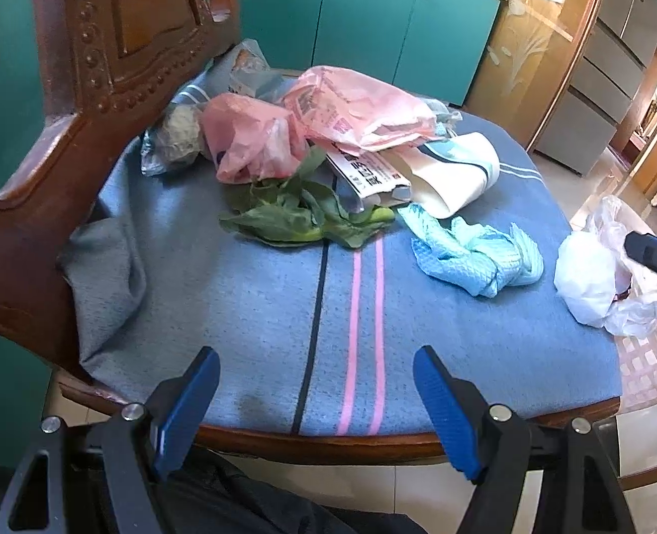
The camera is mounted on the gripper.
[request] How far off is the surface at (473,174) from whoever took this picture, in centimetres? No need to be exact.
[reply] about 21 centimetres
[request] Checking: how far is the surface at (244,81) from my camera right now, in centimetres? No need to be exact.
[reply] about 22 centimetres
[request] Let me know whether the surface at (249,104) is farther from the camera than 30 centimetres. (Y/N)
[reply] N
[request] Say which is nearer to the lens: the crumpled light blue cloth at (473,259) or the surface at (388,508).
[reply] the crumpled light blue cloth at (473,259)
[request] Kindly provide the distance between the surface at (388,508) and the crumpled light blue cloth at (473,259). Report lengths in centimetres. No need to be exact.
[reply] about 51 centimetres
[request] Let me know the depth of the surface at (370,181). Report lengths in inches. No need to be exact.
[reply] about 8 inches
